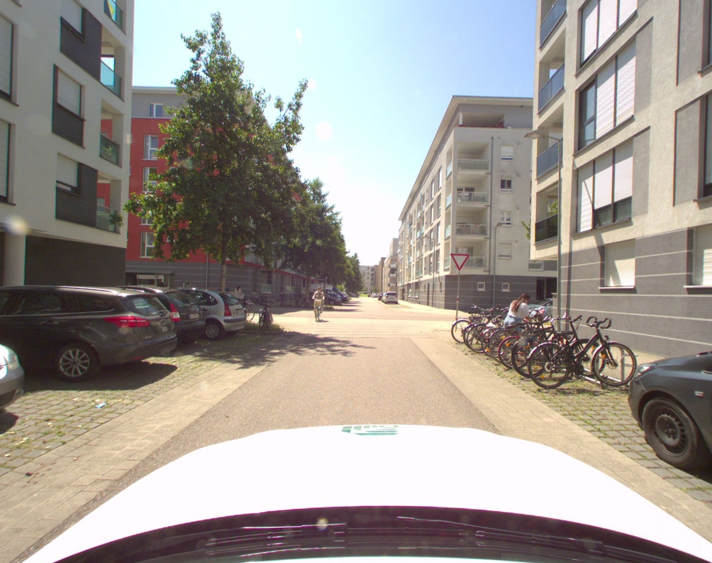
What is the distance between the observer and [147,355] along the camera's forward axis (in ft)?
19.8

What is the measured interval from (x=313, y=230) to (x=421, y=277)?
19511 millimetres

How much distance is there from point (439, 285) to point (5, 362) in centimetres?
3344

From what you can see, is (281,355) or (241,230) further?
(241,230)

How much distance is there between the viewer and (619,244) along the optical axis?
1028cm

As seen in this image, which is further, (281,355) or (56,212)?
(56,212)

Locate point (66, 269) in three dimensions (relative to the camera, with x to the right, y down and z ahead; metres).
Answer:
(-11.04, -0.45, 13.90)

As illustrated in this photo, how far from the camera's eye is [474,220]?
110 feet

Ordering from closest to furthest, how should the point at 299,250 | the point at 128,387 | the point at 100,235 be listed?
1. the point at 128,387
2. the point at 100,235
3. the point at 299,250

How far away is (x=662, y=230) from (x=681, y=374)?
300 inches

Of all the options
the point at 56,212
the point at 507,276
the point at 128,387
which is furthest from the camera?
the point at 507,276

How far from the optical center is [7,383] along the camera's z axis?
3821 mm

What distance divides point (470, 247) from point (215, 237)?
26.2 metres

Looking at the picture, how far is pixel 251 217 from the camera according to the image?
46.8 ft

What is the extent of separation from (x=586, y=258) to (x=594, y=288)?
3.60 feet

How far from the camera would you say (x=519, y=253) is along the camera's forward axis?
30.4 m

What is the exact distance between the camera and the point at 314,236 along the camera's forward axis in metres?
32.4

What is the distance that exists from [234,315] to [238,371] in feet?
14.5

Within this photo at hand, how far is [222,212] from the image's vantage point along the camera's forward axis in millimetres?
14650

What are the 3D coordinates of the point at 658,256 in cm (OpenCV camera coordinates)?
(757, -60, 871)

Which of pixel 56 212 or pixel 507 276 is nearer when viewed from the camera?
pixel 56 212

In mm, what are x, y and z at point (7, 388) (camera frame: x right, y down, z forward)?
(-3552, 1082, 3696)

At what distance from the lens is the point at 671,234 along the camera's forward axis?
27.3 ft
